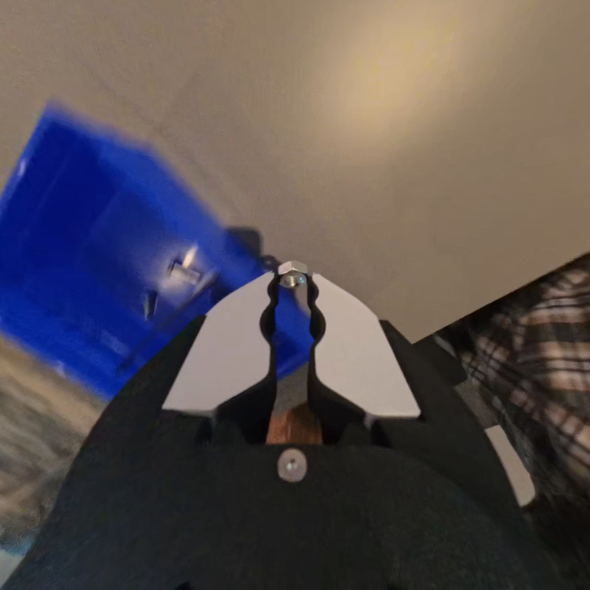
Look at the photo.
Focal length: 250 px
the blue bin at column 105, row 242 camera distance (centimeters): 30
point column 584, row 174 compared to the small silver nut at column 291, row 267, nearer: small silver nut at column 291, row 267
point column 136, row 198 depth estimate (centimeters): 27
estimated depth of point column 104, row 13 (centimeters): 21
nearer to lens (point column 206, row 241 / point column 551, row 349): point column 206, row 241
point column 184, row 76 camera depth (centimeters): 22
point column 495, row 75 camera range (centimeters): 21
